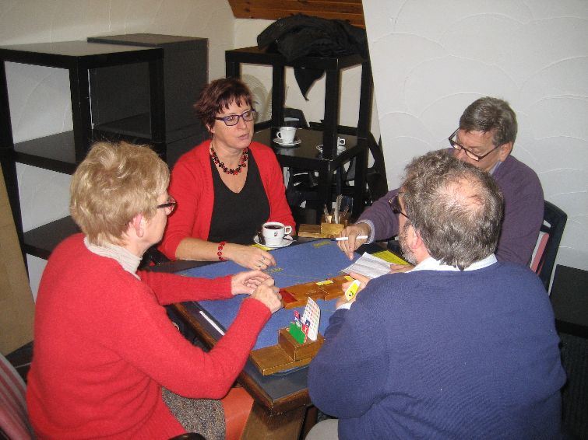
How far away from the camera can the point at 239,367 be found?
1.21 meters

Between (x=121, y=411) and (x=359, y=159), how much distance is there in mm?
2161

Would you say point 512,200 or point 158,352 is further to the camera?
point 512,200

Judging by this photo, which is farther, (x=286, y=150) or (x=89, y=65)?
(x=286, y=150)

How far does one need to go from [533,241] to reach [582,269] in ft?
2.49

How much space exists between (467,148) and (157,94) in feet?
4.94

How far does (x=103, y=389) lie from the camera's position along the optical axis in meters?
1.16

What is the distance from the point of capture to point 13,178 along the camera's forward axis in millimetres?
2348

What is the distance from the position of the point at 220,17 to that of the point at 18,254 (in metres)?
2.24

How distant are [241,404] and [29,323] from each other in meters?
1.47

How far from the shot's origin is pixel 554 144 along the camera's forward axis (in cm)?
230

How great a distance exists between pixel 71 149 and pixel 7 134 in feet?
0.96

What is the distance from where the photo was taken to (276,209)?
2.31 metres

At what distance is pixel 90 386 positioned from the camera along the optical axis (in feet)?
3.78

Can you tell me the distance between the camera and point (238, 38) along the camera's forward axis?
12.6ft

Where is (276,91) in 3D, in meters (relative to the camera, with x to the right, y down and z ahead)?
(-0.11, -0.78, 2.96)

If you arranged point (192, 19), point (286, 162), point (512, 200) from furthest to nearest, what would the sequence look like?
point (192, 19)
point (286, 162)
point (512, 200)

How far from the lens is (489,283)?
1.04m

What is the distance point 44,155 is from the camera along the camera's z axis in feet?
7.36

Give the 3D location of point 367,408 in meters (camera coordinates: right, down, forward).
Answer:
(0.16, 0.41, 1.07)

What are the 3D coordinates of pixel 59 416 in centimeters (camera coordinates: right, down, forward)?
(-56, 47, 117)

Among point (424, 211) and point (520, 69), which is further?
point (520, 69)

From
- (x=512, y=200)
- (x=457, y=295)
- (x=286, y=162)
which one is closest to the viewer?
(x=457, y=295)
